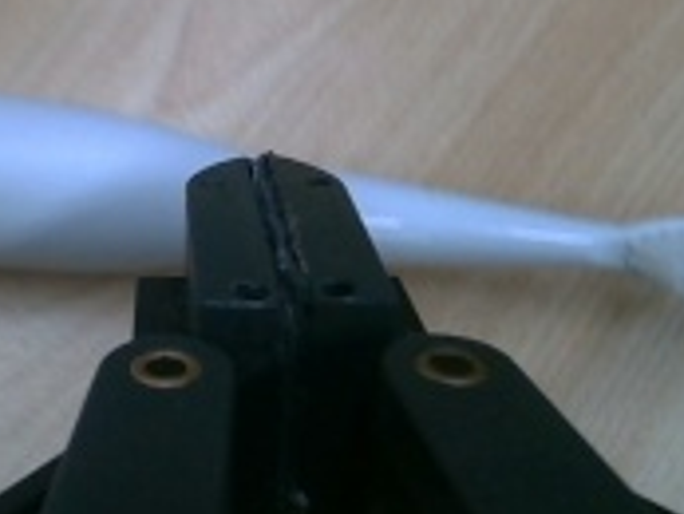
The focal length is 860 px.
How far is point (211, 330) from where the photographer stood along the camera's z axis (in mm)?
77

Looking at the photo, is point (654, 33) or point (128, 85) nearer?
point (128, 85)

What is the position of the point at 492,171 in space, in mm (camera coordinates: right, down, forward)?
(24, -14, 147)

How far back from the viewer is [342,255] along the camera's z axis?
8.4cm

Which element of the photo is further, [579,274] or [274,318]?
[579,274]

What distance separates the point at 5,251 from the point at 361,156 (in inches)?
2.33

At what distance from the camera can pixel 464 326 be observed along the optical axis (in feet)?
0.454

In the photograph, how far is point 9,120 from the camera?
11.0 cm

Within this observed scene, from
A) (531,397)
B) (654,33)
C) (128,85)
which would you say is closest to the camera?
(531,397)

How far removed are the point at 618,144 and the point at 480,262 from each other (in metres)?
0.057

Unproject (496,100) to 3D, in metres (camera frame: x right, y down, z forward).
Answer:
(0.025, -0.027, 0.152)

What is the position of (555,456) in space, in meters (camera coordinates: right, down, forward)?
(0.015, 0.014, 0.066)

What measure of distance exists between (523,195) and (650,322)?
0.088ft

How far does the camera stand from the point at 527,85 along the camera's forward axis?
154mm

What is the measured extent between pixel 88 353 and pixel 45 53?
50 mm

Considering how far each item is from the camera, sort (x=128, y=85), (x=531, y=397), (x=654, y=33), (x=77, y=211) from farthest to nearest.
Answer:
(x=654, y=33) → (x=128, y=85) → (x=77, y=211) → (x=531, y=397)

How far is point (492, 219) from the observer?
108mm

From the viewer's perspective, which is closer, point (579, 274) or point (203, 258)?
point (203, 258)

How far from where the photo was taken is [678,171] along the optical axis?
157 millimetres

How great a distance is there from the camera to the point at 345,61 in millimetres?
146

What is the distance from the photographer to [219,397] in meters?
0.068

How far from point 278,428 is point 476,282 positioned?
2.64 inches

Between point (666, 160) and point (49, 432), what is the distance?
0.361 ft
